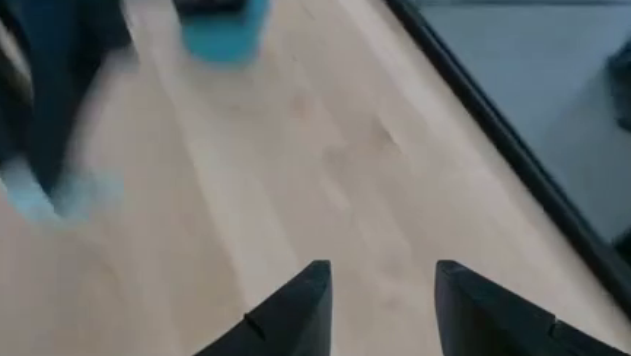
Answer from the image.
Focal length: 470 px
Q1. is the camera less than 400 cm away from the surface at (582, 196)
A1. Yes.

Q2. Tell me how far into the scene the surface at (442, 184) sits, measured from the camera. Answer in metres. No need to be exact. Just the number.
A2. 0.43

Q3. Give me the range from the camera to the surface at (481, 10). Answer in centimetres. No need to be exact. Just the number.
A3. 244

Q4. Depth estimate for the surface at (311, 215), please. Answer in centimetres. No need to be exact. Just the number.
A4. 37

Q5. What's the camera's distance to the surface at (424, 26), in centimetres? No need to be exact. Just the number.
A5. 56

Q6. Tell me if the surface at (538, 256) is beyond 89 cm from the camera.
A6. No.

